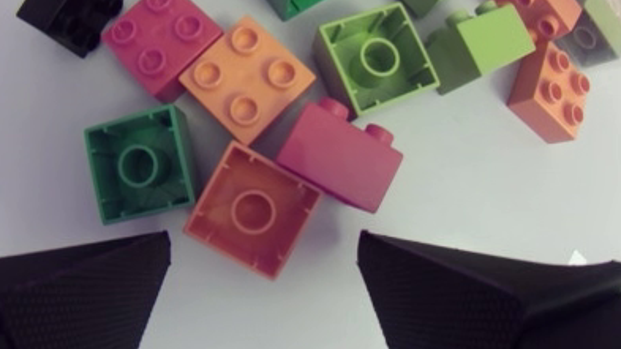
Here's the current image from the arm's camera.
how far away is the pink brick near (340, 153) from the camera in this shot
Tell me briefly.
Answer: 9.8cm or so.
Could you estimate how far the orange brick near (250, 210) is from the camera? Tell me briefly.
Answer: 10.6cm, roughly.
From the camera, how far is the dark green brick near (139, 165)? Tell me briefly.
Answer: Around 11.1cm.
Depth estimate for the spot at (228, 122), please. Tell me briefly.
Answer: Roughly 10.6cm.
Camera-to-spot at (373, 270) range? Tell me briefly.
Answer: Maybe 10.4cm.
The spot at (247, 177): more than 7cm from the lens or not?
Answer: yes
